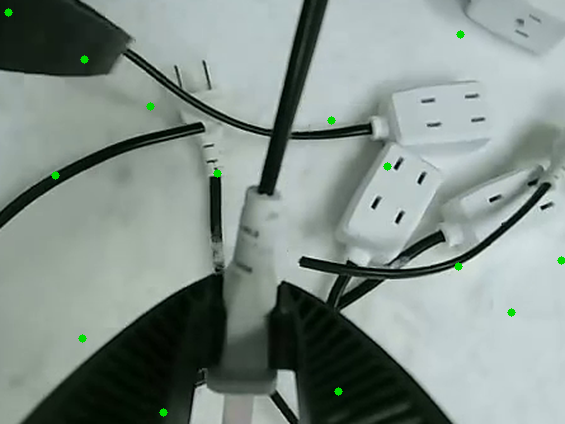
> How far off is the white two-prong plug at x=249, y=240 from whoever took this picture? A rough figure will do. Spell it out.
Twelve centimetres.
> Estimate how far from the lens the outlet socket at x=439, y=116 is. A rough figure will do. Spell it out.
Twenty-seven centimetres.
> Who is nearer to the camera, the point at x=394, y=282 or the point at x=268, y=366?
The point at x=268, y=366.
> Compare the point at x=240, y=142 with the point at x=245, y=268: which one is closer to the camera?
The point at x=245, y=268.
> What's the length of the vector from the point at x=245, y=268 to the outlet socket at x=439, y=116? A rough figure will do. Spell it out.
Eighteen centimetres.
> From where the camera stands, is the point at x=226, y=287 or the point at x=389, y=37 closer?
The point at x=226, y=287.
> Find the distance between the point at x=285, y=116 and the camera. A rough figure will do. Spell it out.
Eleven centimetres.
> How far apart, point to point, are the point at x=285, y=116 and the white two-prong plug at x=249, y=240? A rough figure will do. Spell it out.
Three centimetres.
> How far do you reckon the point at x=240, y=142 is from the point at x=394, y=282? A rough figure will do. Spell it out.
Ten centimetres.
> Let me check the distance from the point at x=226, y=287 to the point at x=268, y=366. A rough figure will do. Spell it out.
Two centimetres.
